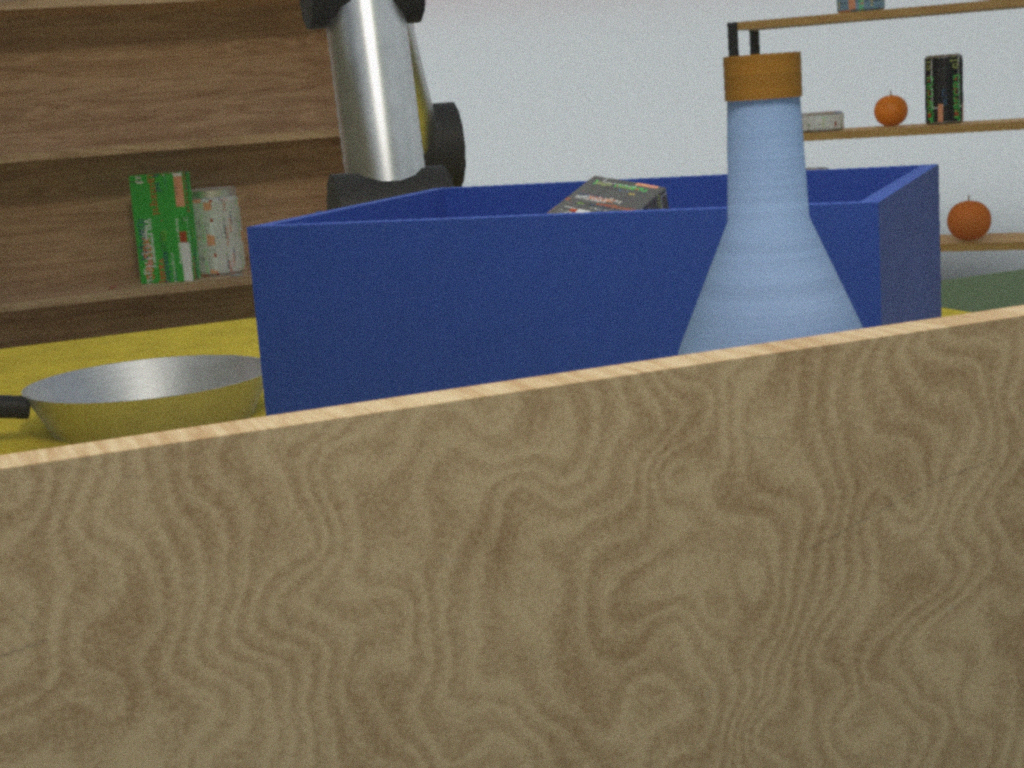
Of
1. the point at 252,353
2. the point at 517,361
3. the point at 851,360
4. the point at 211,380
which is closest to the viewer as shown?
the point at 851,360

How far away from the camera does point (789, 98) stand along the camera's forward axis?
1.918 ft

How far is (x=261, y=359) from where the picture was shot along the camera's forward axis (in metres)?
1.001

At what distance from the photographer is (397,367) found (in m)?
0.965

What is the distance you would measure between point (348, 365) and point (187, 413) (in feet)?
1.536

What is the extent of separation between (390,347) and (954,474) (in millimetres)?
457

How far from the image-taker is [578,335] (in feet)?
3.006

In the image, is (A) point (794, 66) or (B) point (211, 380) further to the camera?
(B) point (211, 380)

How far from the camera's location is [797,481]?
55.6 centimetres

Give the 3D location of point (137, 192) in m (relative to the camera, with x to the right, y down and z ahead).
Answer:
(-0.602, -0.308, 2.456)

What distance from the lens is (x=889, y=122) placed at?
2.789 metres

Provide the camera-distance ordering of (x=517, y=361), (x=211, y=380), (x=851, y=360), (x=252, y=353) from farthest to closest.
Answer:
(x=252, y=353), (x=211, y=380), (x=517, y=361), (x=851, y=360)

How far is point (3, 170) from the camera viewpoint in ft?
8.213

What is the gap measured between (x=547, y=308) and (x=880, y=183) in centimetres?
33.1

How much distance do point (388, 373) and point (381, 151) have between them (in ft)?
1.416

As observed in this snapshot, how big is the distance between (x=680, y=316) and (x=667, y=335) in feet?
0.046

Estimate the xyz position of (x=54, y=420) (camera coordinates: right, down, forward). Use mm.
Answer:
(-424, 34, 1415)

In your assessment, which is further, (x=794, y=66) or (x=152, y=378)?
(x=152, y=378)

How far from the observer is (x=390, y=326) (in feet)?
3.153

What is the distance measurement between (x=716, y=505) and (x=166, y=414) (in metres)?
0.933

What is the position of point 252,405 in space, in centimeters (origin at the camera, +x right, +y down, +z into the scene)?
(-25.1, 2.1, 147.8)

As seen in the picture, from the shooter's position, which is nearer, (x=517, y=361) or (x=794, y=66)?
(x=794, y=66)

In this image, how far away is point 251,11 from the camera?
261.1 centimetres
